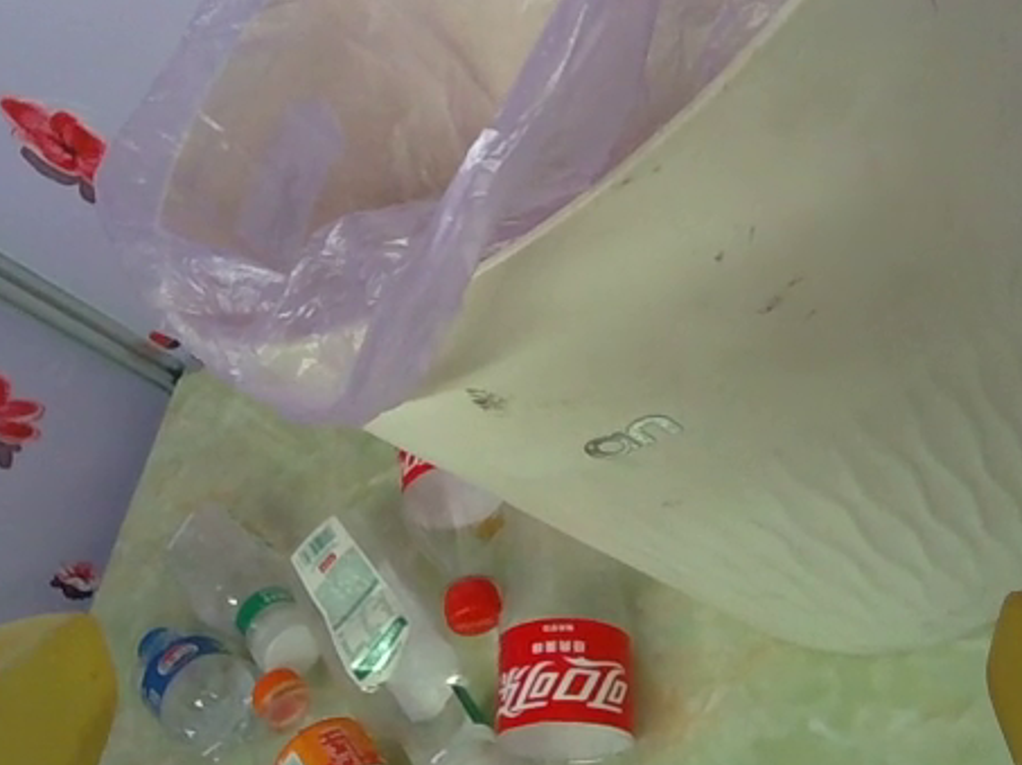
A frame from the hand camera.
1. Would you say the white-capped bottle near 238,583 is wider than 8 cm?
no
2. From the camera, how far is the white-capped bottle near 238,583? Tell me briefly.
The distance from the camera to the white-capped bottle near 238,583 is 582 mm.
